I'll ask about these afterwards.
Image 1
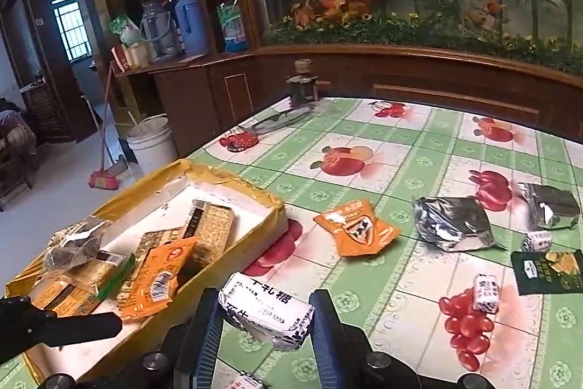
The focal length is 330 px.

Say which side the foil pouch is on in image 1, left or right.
right

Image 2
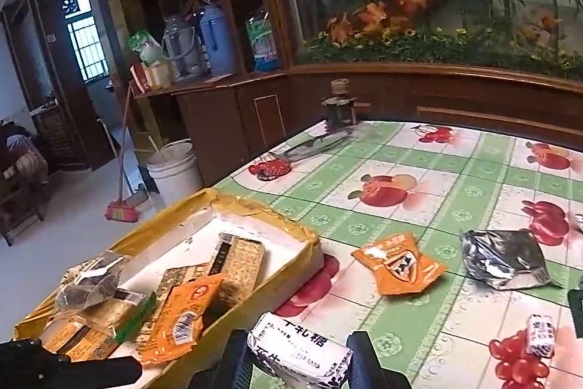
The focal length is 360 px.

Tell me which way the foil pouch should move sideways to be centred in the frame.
left

